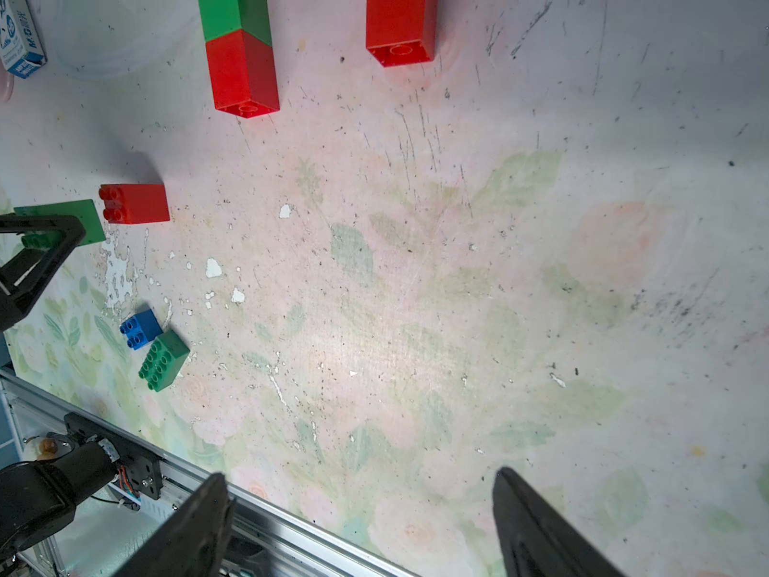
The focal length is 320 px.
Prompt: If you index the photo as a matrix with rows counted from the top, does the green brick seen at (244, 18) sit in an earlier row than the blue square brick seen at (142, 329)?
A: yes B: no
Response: A: yes

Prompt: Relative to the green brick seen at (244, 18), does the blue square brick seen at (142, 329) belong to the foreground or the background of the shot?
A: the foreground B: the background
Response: B: the background

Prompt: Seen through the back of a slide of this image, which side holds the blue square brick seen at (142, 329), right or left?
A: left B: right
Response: B: right

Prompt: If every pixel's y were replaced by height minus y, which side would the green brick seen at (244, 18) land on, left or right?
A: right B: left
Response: B: left

